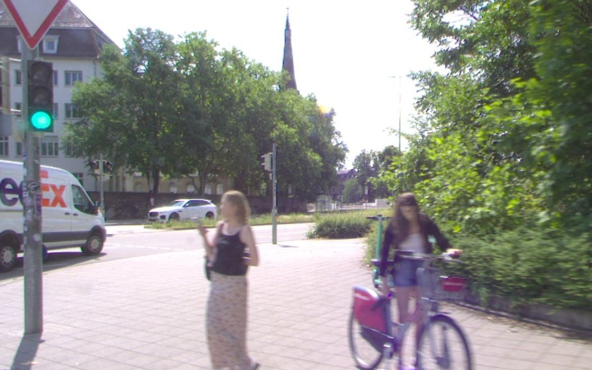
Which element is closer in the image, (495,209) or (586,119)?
(586,119)

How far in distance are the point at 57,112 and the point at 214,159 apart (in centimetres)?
5387

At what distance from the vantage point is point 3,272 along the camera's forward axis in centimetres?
1309

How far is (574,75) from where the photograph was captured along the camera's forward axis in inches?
238

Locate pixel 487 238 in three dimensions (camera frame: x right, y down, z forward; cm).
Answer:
(266, 70, 733)

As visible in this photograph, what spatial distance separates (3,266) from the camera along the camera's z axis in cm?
1316

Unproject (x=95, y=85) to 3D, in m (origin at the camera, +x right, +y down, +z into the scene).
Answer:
(-17.41, -8.38, 50.90)

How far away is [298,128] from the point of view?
63984 mm

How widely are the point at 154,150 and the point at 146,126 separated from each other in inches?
138

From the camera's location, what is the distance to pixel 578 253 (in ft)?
18.6

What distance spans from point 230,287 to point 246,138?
49.3 m

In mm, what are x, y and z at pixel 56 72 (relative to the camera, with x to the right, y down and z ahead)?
(-2759, -1250, 6825)

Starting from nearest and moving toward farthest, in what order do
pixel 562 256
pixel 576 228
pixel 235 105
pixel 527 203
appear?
pixel 562 256 < pixel 576 228 < pixel 527 203 < pixel 235 105

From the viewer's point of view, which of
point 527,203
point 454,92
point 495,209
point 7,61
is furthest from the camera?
point 454,92

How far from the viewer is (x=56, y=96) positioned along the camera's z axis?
6822 mm

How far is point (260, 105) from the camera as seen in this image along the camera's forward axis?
55427 millimetres

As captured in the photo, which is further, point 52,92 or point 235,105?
point 235,105

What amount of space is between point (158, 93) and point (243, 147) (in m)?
8.87

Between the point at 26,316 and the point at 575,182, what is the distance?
673 centimetres

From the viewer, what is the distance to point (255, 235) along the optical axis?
4.81 meters

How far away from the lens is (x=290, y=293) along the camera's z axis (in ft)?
28.6

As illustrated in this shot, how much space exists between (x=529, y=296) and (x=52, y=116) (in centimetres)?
604

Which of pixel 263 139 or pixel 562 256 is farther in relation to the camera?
pixel 263 139
